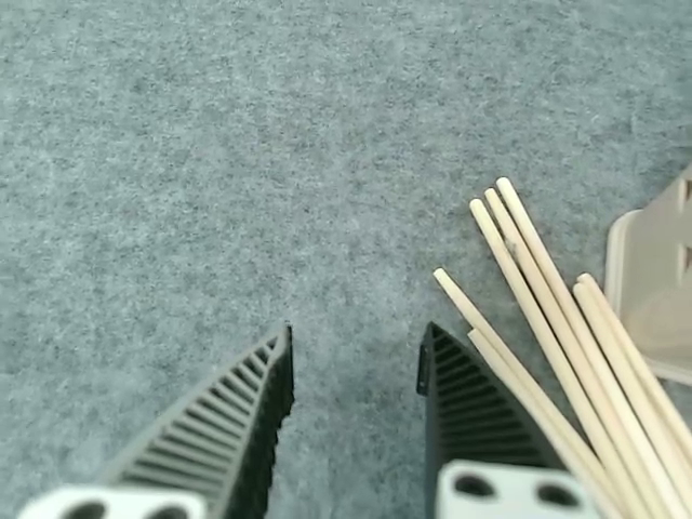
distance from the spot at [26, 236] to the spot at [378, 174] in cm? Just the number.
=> 15
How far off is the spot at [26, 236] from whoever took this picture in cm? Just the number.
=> 21
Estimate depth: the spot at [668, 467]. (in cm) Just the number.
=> 16
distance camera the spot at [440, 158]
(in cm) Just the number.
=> 23
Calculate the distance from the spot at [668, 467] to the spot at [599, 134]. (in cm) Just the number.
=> 15
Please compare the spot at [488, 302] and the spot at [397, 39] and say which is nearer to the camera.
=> spot at [488, 302]
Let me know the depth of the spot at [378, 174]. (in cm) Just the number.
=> 22
